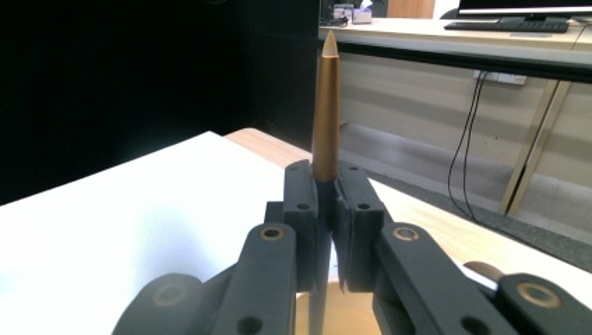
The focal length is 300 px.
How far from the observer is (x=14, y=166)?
0.964 meters

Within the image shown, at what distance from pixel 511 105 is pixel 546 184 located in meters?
0.421

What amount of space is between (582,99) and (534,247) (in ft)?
1.984

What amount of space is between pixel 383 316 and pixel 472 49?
1.056 meters

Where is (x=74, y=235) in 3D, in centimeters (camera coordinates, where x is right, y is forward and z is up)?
(-28.4, 38.7, -8.8)

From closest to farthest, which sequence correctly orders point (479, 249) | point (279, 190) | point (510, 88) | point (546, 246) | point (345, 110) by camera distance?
point (479, 249) < point (279, 190) < point (510, 88) < point (546, 246) < point (345, 110)

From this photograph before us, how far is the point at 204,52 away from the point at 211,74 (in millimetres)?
98

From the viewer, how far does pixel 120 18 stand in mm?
1044

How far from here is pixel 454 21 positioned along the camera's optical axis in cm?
144.1

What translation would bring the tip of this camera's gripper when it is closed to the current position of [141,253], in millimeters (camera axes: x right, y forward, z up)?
(-190, 243, -95)

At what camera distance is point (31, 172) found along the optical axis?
999 millimetres

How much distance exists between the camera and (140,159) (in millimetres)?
554

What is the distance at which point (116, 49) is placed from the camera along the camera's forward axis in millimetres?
1057

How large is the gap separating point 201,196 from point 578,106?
1.292 meters

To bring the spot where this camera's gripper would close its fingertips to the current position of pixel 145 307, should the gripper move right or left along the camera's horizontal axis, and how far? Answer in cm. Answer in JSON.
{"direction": "left", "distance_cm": 3.4}

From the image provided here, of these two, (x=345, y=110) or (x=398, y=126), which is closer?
(x=398, y=126)

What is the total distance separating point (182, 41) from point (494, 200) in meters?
1.566

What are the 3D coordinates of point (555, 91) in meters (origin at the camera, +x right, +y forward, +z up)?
(0.916, 1.063, 0.267)

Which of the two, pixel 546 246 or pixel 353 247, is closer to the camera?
pixel 353 247

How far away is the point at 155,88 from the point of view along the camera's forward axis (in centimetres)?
118.8

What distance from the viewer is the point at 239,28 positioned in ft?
4.668

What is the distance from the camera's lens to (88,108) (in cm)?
104.5

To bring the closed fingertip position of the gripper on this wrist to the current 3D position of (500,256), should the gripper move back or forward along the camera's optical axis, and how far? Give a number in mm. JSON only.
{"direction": "forward", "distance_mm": 241}

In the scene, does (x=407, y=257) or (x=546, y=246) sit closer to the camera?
(x=407, y=257)

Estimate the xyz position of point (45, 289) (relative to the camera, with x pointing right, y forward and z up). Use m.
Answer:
(-0.262, 0.316, -0.129)

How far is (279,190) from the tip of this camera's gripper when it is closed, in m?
0.343

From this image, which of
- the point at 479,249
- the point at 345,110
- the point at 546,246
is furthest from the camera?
the point at 345,110
